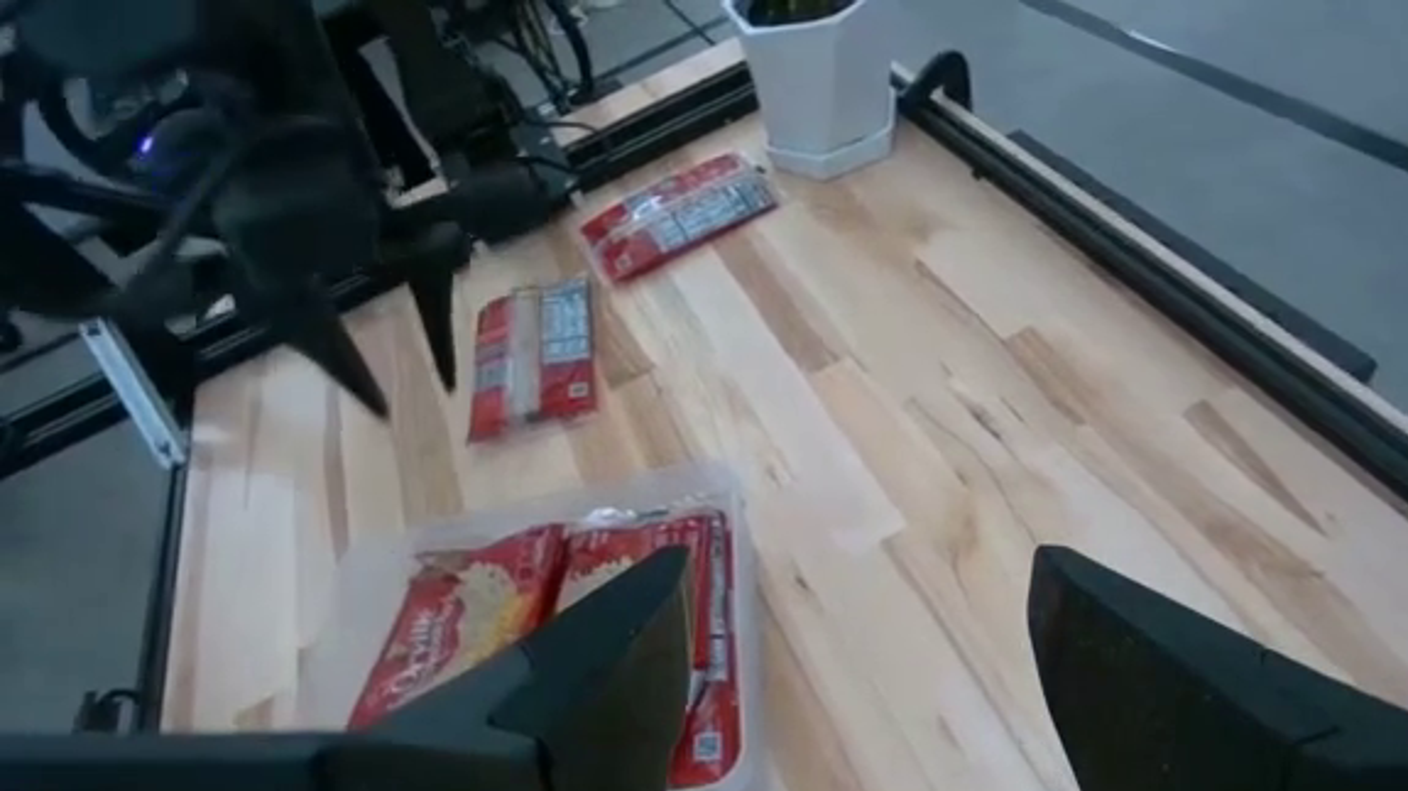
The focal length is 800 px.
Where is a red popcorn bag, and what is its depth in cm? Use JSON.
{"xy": [535, 378], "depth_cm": 63.9}
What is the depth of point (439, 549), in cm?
50.9
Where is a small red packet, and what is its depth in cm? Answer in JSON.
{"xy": [704, 199], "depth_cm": 74.0}
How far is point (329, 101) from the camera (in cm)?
35.0
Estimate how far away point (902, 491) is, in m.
0.497
